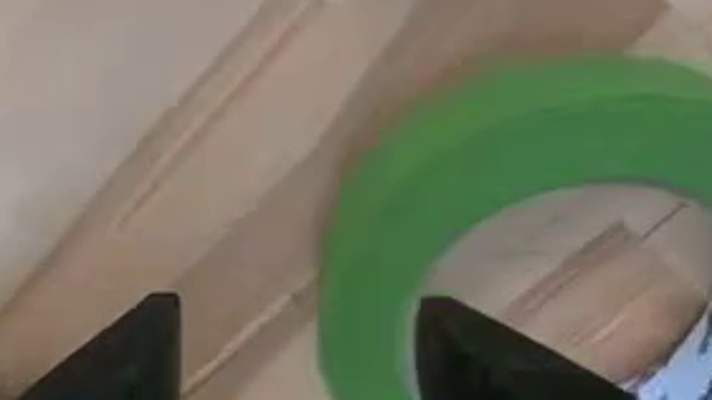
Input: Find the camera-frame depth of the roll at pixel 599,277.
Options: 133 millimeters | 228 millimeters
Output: 228 millimeters
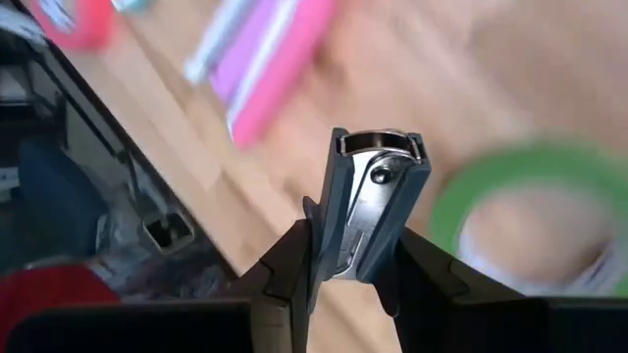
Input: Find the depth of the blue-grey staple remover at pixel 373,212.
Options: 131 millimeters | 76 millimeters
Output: 76 millimeters
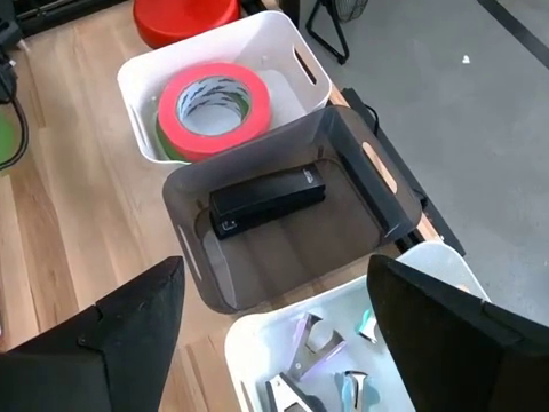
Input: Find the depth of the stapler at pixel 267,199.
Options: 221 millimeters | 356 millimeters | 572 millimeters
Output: 356 millimeters
